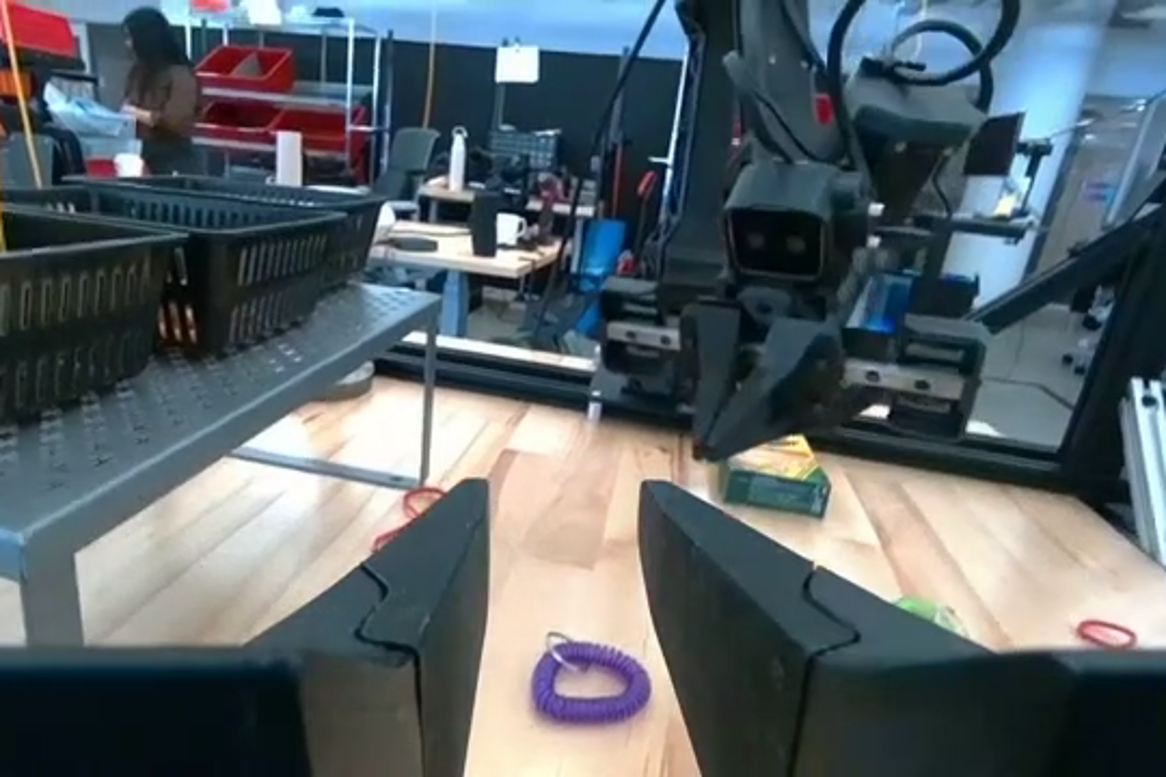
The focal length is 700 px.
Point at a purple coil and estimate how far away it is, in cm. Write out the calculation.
Location: (592, 711)
Edges: (532, 683), (648, 683)
Size in the image = 648 - 532 = 116 px
Real size ≈ 5.4 cm
Depth = focal length × real size / size in the image = 700 × 5.4 / 116 = 32.6 cm
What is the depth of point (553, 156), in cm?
360.6
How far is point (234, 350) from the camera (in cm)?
29.4
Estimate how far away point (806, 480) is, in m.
0.50
